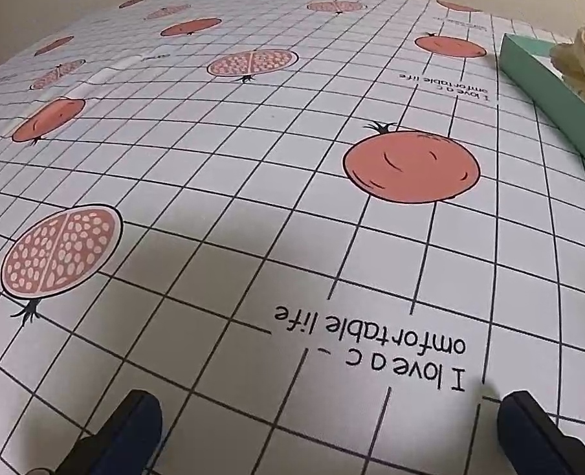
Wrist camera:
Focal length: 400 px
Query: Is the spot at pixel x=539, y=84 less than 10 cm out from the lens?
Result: No.
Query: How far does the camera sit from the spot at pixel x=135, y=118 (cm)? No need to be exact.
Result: 25 cm.
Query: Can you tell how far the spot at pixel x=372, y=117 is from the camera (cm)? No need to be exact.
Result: 23 cm.
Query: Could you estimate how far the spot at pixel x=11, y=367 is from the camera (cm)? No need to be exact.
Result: 13 cm.
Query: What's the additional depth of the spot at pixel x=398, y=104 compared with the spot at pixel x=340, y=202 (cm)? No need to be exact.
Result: 6 cm.
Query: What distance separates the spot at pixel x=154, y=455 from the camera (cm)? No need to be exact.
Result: 10 cm.
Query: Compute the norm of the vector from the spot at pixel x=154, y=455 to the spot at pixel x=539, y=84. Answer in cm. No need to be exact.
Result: 31 cm.
